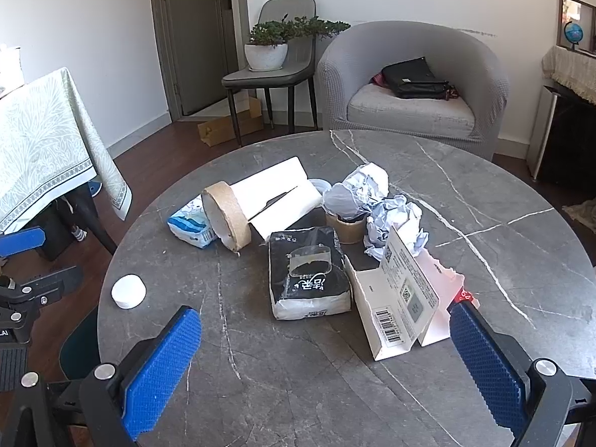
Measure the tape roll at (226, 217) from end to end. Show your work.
Real span ≈ 5.7 cm
Endpoints: (210, 186), (242, 248)
Span in pixels = sqrt((242 - 210)^2 + (248 - 186)^2) = 70 px
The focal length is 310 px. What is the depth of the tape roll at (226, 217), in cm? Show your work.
Depth = focal length * real span / span in pixels = 310 * 5.7 / 70 = 25.2 cm
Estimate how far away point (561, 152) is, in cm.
116.7
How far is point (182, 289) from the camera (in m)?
0.23
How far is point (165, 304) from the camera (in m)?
0.22
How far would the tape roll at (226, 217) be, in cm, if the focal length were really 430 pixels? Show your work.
Depth = focal length * real span / span in pixels = 430 * 5.7 / 70 = 35.0 cm
